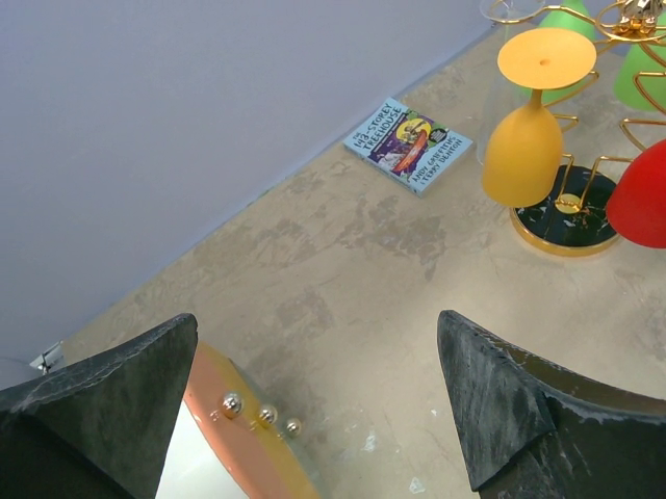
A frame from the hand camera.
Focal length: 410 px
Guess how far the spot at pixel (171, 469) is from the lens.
approx. 28.5 cm
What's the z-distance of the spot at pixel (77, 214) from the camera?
approx. 58.5 cm
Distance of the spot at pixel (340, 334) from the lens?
approx. 58.0 cm
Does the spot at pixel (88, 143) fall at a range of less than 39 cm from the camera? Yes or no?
no
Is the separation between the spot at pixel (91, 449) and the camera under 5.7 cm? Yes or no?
no
